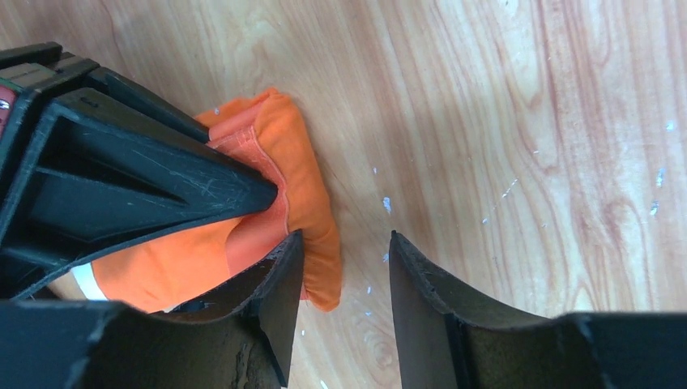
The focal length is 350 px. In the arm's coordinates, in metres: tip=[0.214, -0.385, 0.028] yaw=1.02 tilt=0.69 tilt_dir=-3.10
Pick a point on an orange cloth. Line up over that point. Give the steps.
Orange cloth: pixel (165, 271)
Spot straight below the gripper: (359, 226)
Error right in the picture ≈ -0.091 m
Error up in the picture ≈ -0.029 m
Picture right, in the arm's axes = (cos(yaw), sin(yaw)) = (cos(1.02), sin(1.02)) = (0.523, 0.852)
Picture up, in the arm's axes = (-sin(yaw), cos(yaw)) = (-0.852, 0.523)
Move = error right * picture right + error up * picture up = -0.091 * (0.523, 0.852) + (-0.029) * (-0.852, 0.523) = (-0.023, -0.093) m
Target = tip + move = (0.214, -0.385) + (-0.023, -0.093) = (0.191, -0.478) m
Length of the move = sqrt((-0.023)^2 + (-0.093)^2) = 0.096 m
Already lined up (within 0.02 m)? 0.096 >= 0.02, so no
